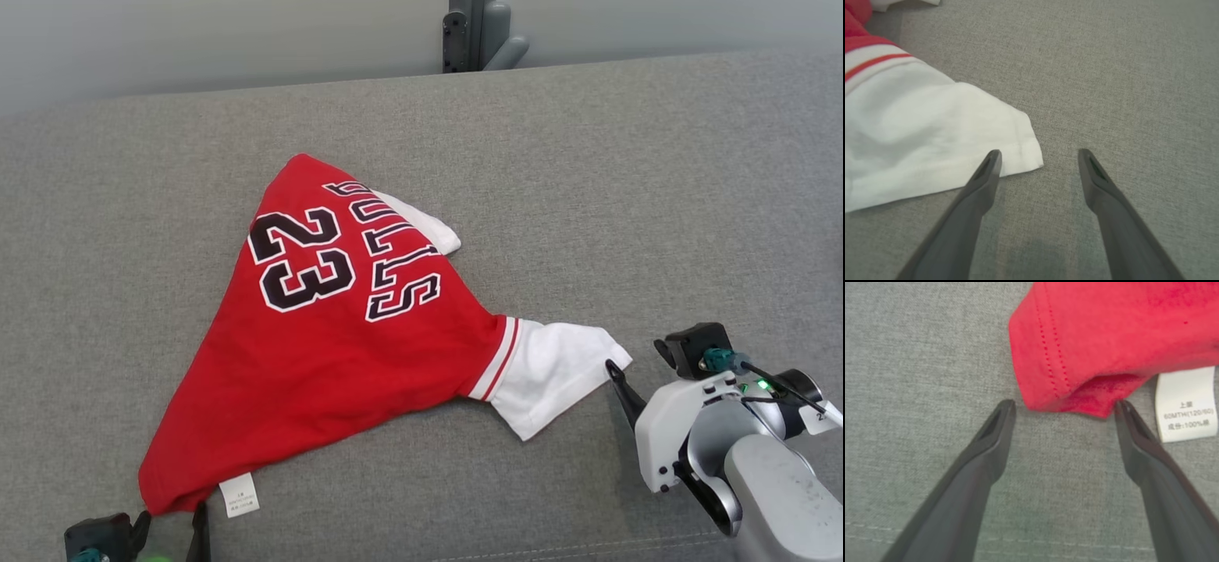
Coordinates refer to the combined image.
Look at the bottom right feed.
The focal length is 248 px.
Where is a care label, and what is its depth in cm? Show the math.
Location: (1186, 404)
Edges: (1183, 371), (1188, 439)
Size in the image = sqrt((1188 - 1183)**2 + (439 - 371)**2) = 68 px
Physical size ~ 3.0 cm
Depth = focal length * physical size / size in the image = 248 * 3.0 / 68 = 10.9 cm
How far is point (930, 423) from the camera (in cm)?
10.3
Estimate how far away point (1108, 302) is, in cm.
10.8
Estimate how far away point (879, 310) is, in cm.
11.2
